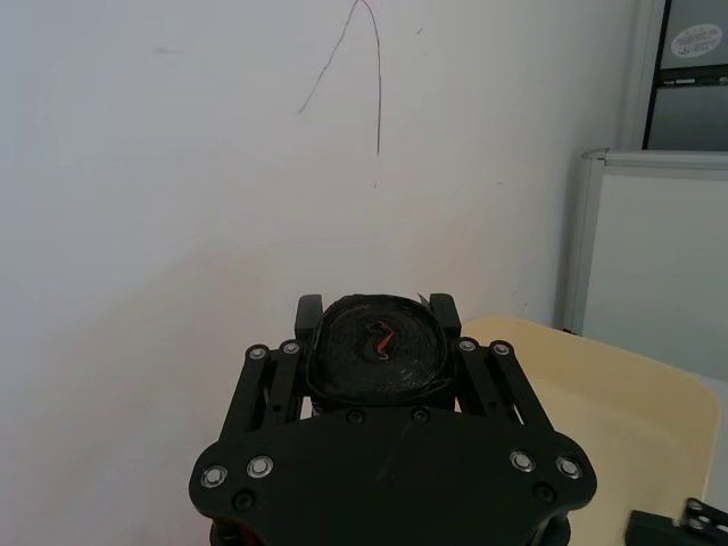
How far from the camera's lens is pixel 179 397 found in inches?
11.05

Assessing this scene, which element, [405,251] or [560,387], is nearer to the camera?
[405,251]

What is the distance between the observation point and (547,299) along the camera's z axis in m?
0.831

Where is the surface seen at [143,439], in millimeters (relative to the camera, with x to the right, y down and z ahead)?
(-131, 99, 266)

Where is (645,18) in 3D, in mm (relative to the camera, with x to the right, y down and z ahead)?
(518, -469, 813)

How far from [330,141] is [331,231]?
2.71 inches

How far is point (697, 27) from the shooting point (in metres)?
0.780

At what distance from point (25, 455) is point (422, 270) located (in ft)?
1.156

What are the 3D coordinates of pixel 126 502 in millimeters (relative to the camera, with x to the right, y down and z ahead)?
(-140, 135, 263)

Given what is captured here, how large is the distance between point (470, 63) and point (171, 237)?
13.23 inches

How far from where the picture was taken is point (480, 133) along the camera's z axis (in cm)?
48.4

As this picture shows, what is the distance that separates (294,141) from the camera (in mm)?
298

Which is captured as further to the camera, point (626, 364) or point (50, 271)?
point (626, 364)

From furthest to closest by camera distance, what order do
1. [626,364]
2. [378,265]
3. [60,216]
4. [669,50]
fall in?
[669,50], [626,364], [378,265], [60,216]

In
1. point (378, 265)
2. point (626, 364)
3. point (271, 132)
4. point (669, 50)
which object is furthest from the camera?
point (669, 50)

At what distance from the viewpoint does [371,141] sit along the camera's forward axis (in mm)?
357

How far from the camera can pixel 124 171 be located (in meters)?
0.223

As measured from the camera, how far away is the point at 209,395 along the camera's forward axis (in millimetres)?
300

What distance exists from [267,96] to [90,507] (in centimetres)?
25.8

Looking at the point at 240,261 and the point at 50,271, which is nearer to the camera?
the point at 50,271

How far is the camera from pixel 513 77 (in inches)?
20.13

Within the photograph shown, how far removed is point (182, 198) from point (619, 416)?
0.477 meters

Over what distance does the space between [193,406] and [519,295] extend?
0.547m
